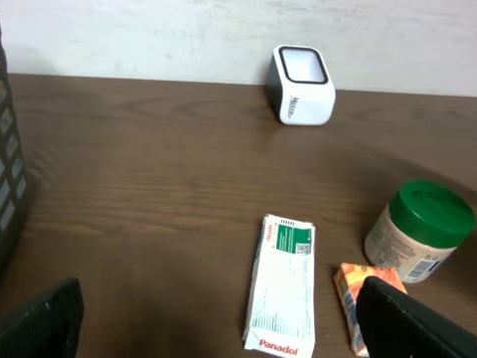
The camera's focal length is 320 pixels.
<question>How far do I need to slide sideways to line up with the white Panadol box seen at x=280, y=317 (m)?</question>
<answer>right: 0.049 m</answer>
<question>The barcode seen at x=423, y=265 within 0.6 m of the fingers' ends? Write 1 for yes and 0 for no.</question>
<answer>1</answer>
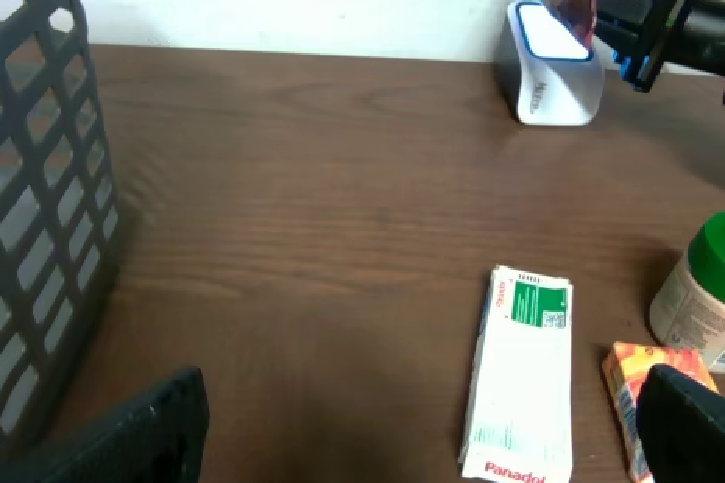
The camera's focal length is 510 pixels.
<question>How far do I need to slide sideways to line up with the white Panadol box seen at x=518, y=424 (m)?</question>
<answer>right: 0.049 m</answer>
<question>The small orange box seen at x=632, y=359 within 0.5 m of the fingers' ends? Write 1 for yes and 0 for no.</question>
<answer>1</answer>
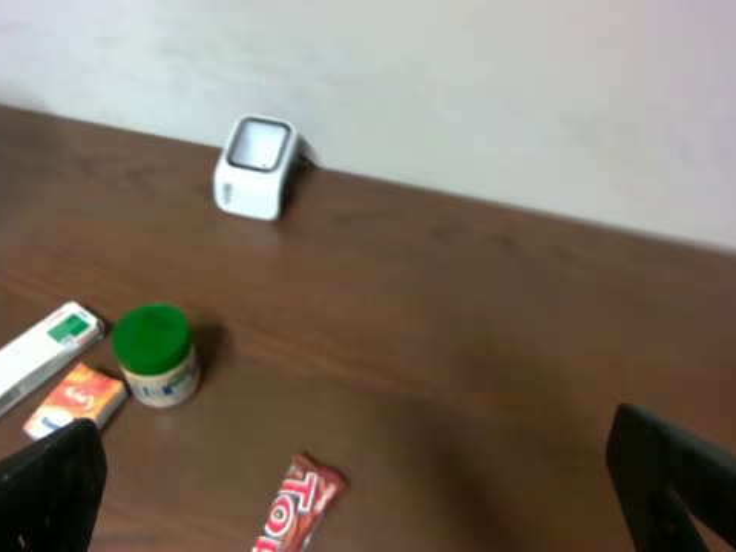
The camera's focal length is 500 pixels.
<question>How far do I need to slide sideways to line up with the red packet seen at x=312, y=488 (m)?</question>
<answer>left: 0.030 m</answer>
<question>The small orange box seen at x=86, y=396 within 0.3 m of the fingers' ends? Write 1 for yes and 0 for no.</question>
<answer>0</answer>
